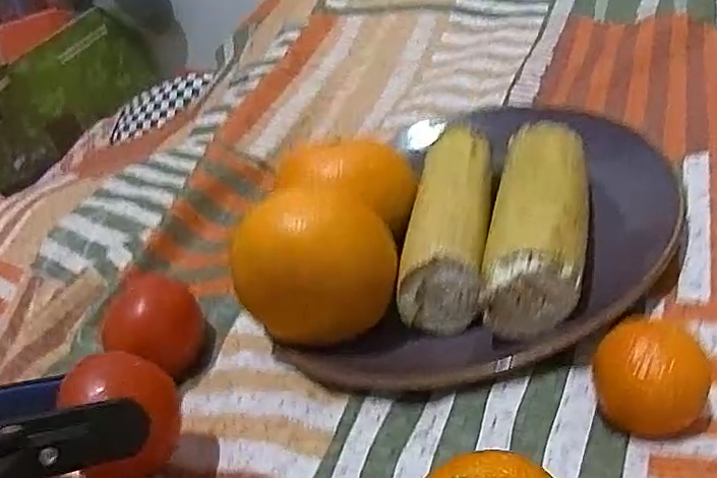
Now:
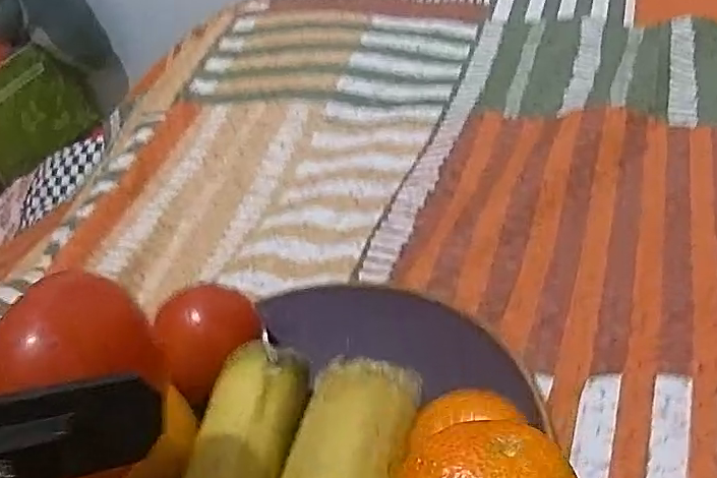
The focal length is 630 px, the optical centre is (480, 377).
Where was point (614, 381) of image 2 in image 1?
[704, 155]
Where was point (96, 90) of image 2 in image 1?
[156, 53]
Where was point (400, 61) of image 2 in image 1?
out of view
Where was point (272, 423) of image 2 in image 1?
[483, 160]
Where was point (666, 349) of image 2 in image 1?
out of view
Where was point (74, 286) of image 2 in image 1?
moved
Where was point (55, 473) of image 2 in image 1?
on the gripper
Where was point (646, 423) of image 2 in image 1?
out of view
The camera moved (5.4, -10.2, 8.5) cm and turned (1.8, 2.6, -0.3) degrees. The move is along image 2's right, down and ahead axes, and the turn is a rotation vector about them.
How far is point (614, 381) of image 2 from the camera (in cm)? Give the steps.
Same point in image 1: (704, 155)
Lens distortion: too large to triangulate
Estimated depth ≈ 20.9 cm
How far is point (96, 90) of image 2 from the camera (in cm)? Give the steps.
Same point in image 1: (156, 53)
Lens distortion: too large to triangulate
Estimated depth ≈ 129.1 cm
